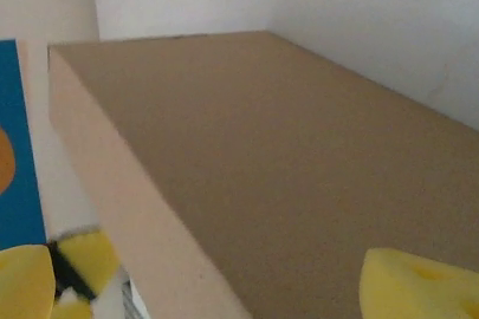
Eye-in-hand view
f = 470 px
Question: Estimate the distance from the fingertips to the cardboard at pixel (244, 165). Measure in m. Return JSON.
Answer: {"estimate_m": 0.082}

